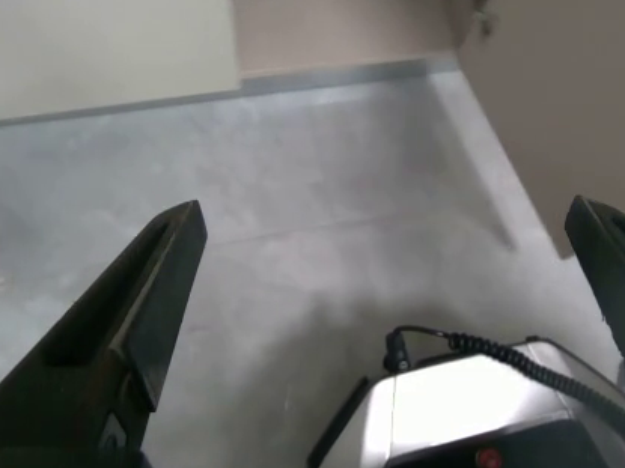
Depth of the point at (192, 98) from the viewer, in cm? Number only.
90.1
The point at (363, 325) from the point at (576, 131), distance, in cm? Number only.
44.3
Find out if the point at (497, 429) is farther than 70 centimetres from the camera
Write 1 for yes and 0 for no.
0
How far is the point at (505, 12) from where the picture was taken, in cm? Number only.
68.8
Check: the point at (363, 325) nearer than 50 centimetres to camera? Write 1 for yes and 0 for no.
0
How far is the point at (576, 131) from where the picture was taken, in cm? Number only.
62.9
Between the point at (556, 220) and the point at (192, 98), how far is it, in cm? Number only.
65.0
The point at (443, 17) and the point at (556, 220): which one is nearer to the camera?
point at (556, 220)
